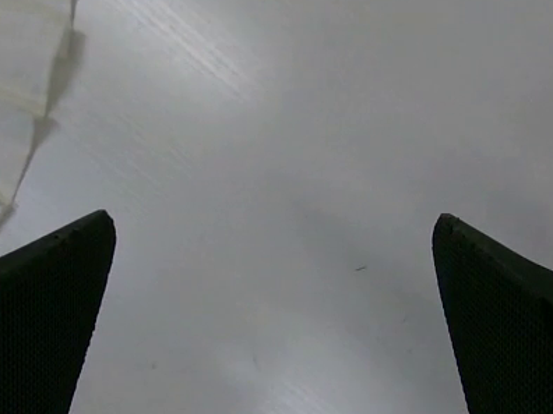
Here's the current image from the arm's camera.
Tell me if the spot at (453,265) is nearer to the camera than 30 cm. yes
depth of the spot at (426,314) 38.1 cm
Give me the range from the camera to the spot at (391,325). 38.3 cm
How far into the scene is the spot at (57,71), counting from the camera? 36.7 cm
